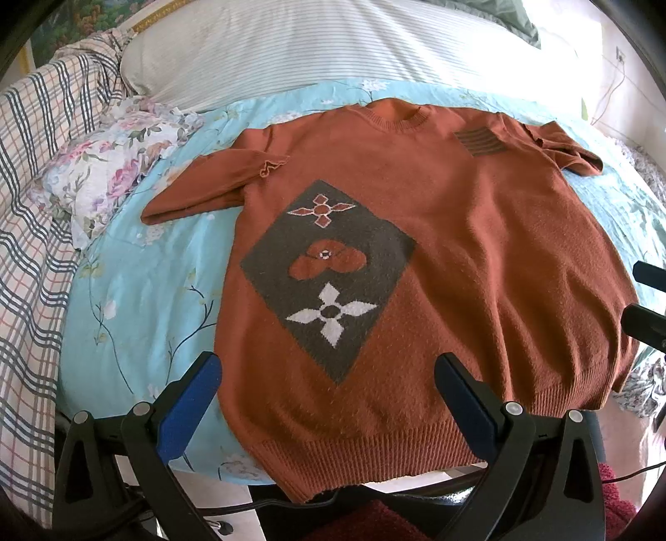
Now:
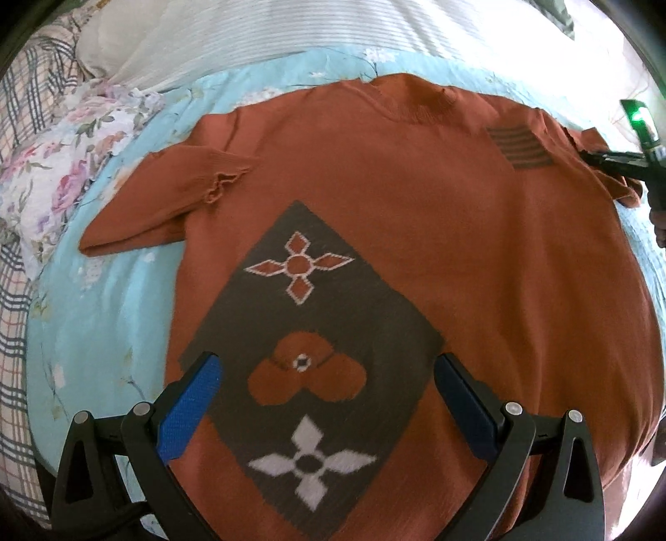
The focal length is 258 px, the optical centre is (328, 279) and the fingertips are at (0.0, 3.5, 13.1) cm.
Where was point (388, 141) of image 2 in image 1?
[379, 144]
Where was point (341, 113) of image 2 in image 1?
[346, 128]
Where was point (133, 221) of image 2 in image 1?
[193, 196]
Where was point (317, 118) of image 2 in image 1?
[329, 132]
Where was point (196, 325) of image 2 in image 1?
[252, 244]
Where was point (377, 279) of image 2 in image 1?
[372, 214]
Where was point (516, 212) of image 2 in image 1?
[472, 180]
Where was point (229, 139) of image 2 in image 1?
[267, 145]
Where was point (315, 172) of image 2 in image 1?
[329, 163]
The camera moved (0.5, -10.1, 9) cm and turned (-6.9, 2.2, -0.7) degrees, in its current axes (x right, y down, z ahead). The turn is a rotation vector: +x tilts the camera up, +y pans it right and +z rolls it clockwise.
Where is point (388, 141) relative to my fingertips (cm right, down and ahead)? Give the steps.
In image 1: (379, 144)
Lens distortion: too large to triangulate
Depth by eye ~ 23.9 cm
Right of the camera ~ 6.4 cm
Down from the camera ~ -14.6 cm
From the fingertips = (right, down, depth) - fingertips = (6.4, -14.6, 23.9) - (0.0, 3.5, 13.1) = (6.4, -18.1, 10.8) cm
Is that point where the fingertips would close? no
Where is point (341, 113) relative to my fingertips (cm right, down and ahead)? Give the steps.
In image 1: (346, 128)
Lens distortion: too large to triangulate
Depth by eye ~ 25.6 cm
Right of the camera ~ 1.6 cm
Down from the camera ~ -19.4 cm
From the fingertips = (right, down, depth) - fingertips = (1.6, -19.4, 25.6) - (0.0, 3.5, 13.1) = (1.6, -22.9, 12.5) cm
Is that point where the fingertips would close? no
